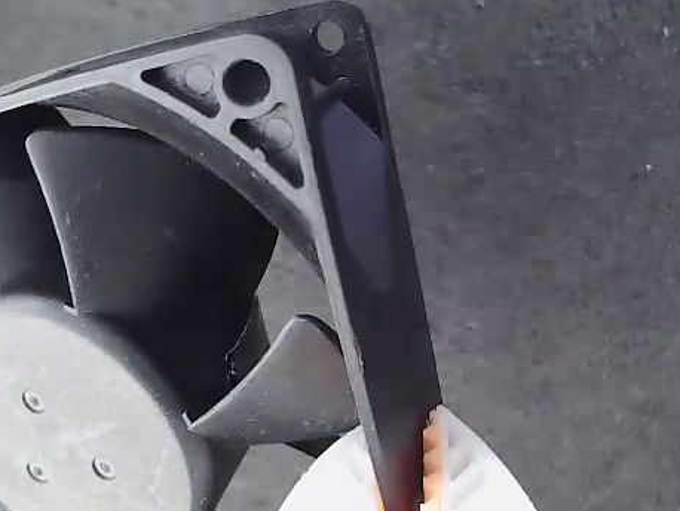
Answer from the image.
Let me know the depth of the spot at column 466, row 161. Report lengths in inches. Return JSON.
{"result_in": 7}

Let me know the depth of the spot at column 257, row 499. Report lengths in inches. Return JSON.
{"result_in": 9}

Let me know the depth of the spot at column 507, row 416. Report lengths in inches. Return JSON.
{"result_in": 8}

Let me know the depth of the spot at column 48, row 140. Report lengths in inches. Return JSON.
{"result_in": 5}

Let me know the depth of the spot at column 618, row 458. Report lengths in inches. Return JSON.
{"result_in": 7}

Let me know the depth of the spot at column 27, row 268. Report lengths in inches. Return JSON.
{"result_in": 5}

